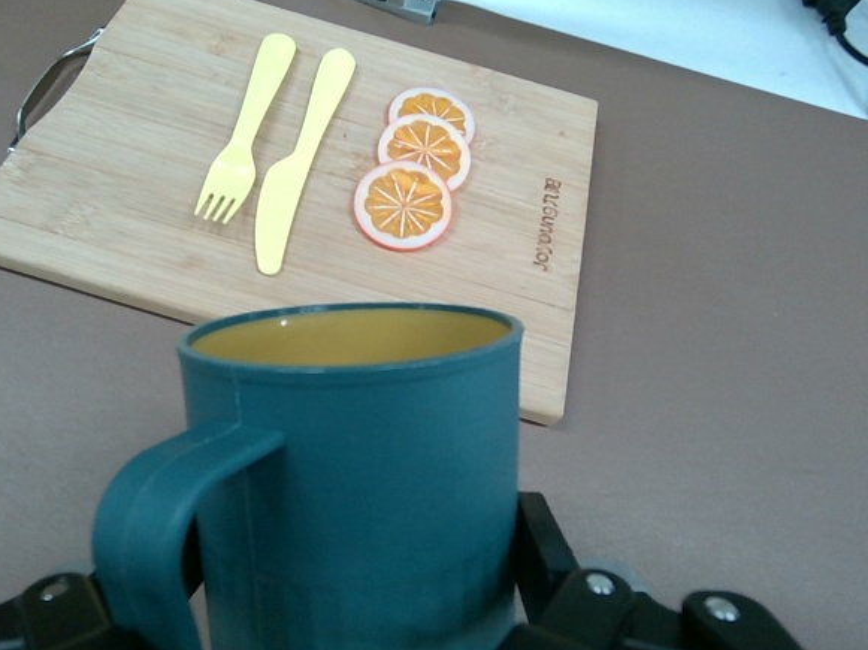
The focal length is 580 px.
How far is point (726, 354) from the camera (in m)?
0.344
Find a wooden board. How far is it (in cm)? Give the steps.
Location: (85, 208)
Edges: (51, 111), (579, 266)
Size in the image = √((579 − 51)² + (266 − 111)²) = 550 px
Real size ≈ 32.1 cm
Distance from the camera = focal length × real size / size in the image = 580 × 32.1 / 550 = 33.9 cm
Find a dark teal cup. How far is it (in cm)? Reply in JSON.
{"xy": [341, 465], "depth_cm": 10.2}
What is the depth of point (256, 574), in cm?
11.0
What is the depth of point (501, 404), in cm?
11.6
